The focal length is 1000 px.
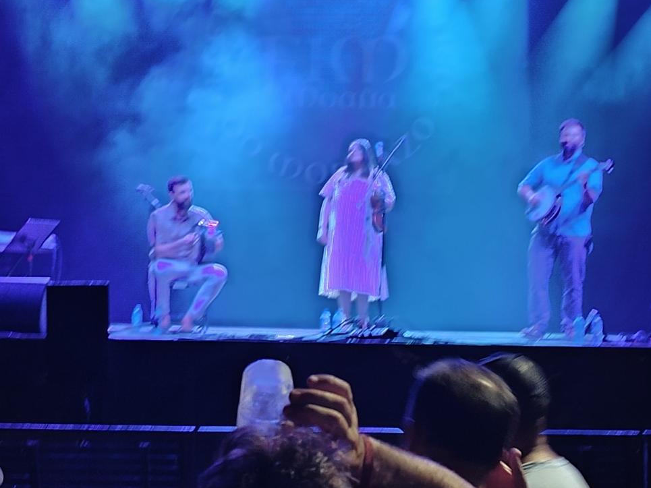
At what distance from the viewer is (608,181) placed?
1173cm

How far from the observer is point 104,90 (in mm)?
11836

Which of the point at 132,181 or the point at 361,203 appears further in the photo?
the point at 132,181

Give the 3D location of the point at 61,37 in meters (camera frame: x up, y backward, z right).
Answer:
(2.45, -11.77, -3.13)

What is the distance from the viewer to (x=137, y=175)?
11.9 m

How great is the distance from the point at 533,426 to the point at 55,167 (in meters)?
9.81

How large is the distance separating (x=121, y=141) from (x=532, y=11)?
5.08 meters

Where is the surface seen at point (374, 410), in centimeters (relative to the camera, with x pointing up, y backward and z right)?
(-106, -636, 31)

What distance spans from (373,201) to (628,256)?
3.67 metres

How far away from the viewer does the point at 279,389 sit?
248 centimetres

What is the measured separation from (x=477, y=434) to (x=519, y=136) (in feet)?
32.7

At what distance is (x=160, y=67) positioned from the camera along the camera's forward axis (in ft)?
38.8

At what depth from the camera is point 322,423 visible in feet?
5.25

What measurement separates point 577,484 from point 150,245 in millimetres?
7862

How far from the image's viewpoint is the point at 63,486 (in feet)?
16.6

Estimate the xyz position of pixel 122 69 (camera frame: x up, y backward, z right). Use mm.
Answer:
(2079, -11827, -2414)

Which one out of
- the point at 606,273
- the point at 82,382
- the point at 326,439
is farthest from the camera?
the point at 606,273

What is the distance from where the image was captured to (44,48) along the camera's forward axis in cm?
1175

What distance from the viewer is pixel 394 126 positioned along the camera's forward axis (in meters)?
11.8

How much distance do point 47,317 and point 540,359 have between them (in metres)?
3.10

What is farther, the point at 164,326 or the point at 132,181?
the point at 132,181

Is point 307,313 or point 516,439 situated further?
point 307,313

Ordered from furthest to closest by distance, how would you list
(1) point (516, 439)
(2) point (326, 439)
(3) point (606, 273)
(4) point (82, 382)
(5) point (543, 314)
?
1. (3) point (606, 273)
2. (5) point (543, 314)
3. (4) point (82, 382)
4. (1) point (516, 439)
5. (2) point (326, 439)
